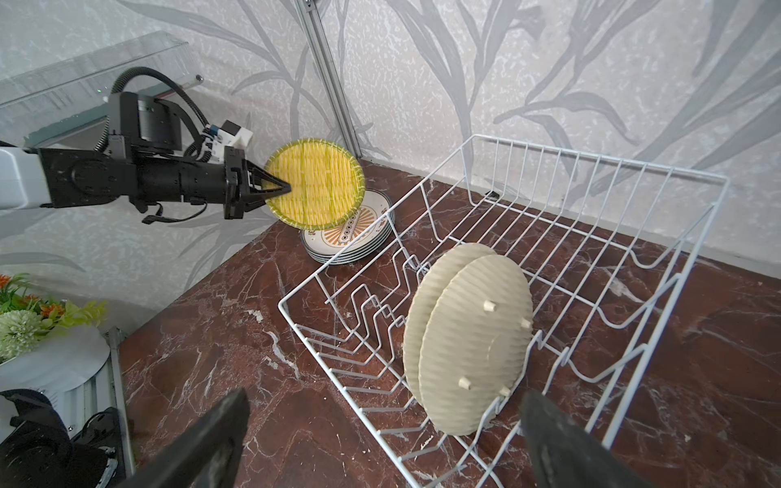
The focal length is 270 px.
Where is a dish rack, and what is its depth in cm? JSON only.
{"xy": [565, 209], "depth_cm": 51.1}
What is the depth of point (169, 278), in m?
0.655
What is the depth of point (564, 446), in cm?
7.2
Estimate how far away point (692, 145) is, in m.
0.354
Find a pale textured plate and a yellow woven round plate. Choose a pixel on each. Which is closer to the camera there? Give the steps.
Pale textured plate: pixel (476, 341), depth ≈ 25.4 cm
Yellow woven round plate: pixel (315, 165), depth ≈ 51.1 cm
Compare the depths: 25.4 < 51.1
Answer: pale textured plate
